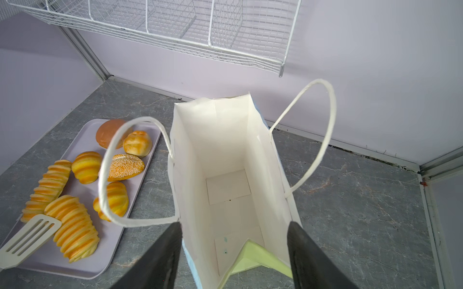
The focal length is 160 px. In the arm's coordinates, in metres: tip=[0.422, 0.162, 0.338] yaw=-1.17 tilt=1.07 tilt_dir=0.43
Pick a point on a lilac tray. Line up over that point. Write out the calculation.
Lilac tray: at (99, 265)
Going straight down, the gripper lands at: (238, 250)
Offset right in the picture: about -0.301 m
Offset up in the picture: about -0.024 m
Picture right, in the arm's axes = (cos(yaw), sin(yaw)) = (cos(-1.17), sin(-1.17)) = (0.390, -0.921)
Picture up, in the arm's axes = (-sin(yaw), cos(yaw)) = (0.921, 0.390)
Move = offset right * picture right + offset up * picture up = -0.301 * (0.390, -0.921) + (-0.024) * (0.921, 0.390) = (-0.139, 0.268) m
Goal = tip + move = (0.422, 0.162) + (-0.139, 0.268) = (0.283, 0.430) m
Length of the move = sqrt((-0.139)^2 + 0.268^2) = 0.302 m
Lined up before moving (within 0.02 m)? 0.302 >= 0.02, so no
